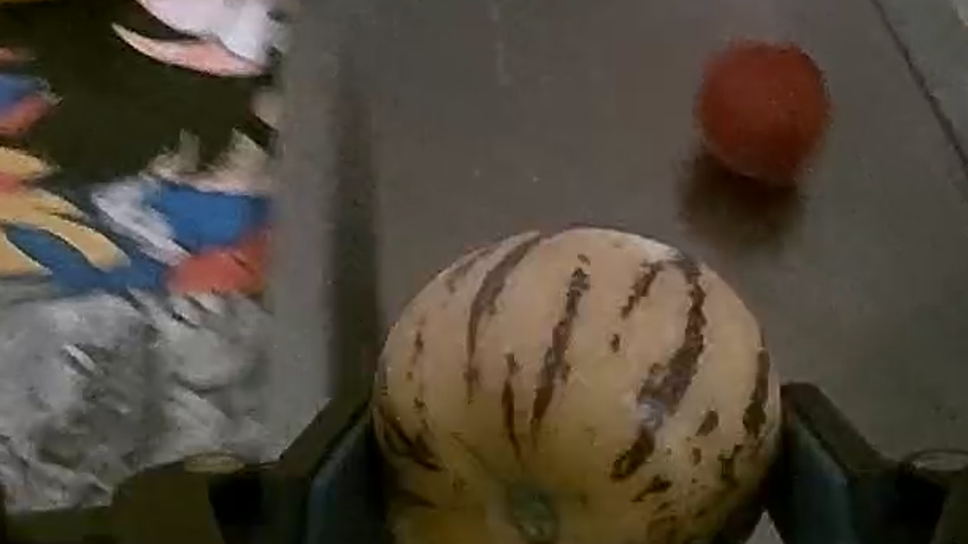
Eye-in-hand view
Query: If someone viewed this photo upside down, would the red cherry tomato @ <760, 108> look higher than the striped melon @ <578, 425> to them?
Result: no
Query: Turn this picture through a full turn: is the red cherry tomato @ <760, 108> then on the right or left of it?
Result: right
Query: To slide the red cherry tomato @ <760, 108> horizontally in the image until it touches the striped melon @ <578, 425>, which way does the red cherry tomato @ <760, 108> move, left or right?
Result: left
